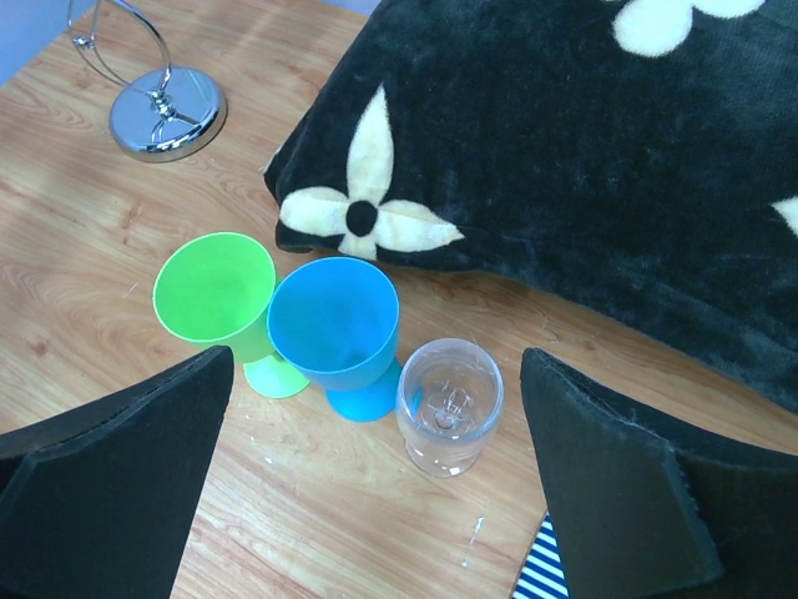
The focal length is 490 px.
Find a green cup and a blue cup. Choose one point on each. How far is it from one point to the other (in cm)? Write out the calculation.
Green cup: pixel (217, 283), depth ~ 37.3 cm
Blue cup: pixel (333, 311), depth ~ 36.1 cm
Difference in the image plane ~ 9.4 cm
Depth difference = 37.3 - 36.1 = 1.2 cm
Distance = sqrt(difference in the image plane**2 + depth difference**2) = sqrt(9.4**2 + 1.2**2) = 9.5 cm
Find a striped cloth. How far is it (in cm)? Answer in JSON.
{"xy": [541, 579], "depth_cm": 37.6}
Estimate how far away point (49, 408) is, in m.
0.47
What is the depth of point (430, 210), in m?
0.37
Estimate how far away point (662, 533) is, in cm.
7.1
